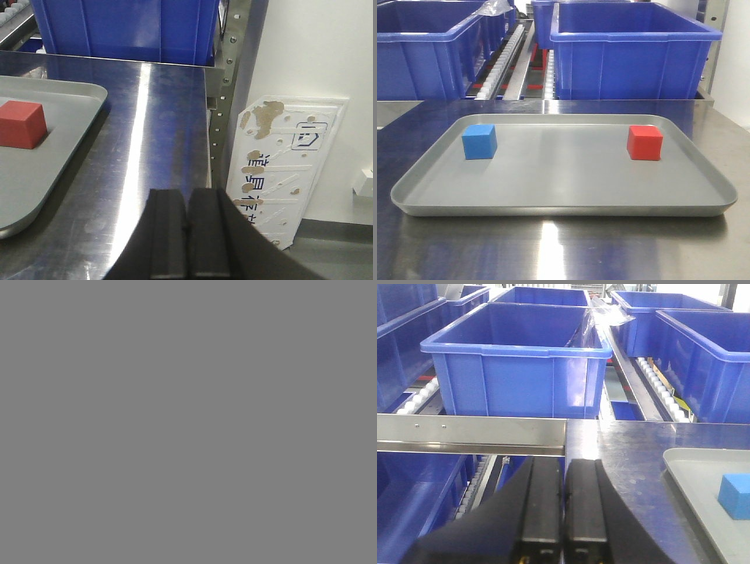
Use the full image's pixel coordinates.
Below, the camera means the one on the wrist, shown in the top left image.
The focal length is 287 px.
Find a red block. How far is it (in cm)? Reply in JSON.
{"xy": [20, 123], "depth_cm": 27.4}
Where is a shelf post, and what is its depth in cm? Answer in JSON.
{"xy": [230, 76], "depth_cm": 69.9}
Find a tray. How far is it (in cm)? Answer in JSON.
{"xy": [88, 96], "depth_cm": 39.2}
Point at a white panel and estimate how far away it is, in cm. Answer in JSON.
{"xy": [285, 164], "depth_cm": 92.4}
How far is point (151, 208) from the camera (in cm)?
9.7
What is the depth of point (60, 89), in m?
0.392
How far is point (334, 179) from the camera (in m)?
0.987
